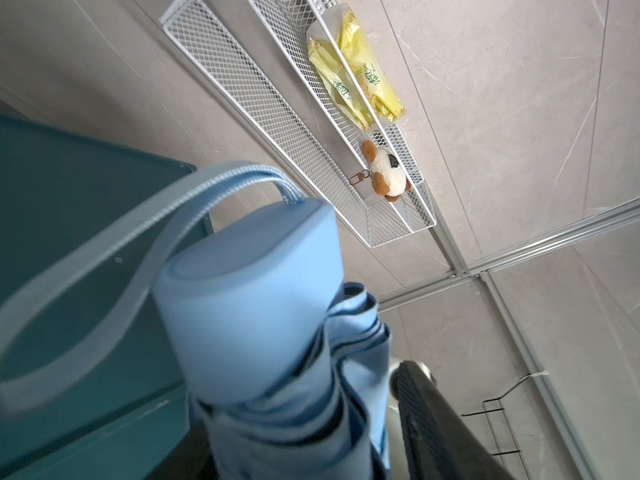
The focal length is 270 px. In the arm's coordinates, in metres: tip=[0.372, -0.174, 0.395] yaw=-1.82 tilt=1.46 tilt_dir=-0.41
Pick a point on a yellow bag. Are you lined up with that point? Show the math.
Yellow bag: at (372, 74)
Where the gripper would land if it went straight down: (88, 464)
Error right in the image ≈ -0.007 m (measured parallel to the ground, though from here the point appears right of the landing spot)
Error up in the image ≈ 0.287 m
Image right, in the arm's axes = (cos(yaw), sin(yaw)) = (cos(-1.82), sin(-1.82)) = (-0.247, -0.969)
Image up, in the arm's axes = (-sin(yaw), cos(yaw)) = (0.969, -0.247)
Move = error right * image right + error up * image up = -0.007 * (-0.247, -0.969) + 0.287 * (0.969, -0.247) = (0.280, -0.064) m
New position = tip + move = (0.372, -0.174) + (0.280, -0.064) = (0.652, -0.238) m
Distance to move = sqrt(0.280^2 + (-0.064)^2) = 0.287 m
Lined up (within 0.02 m)? 0.287 >= 0.02, so no
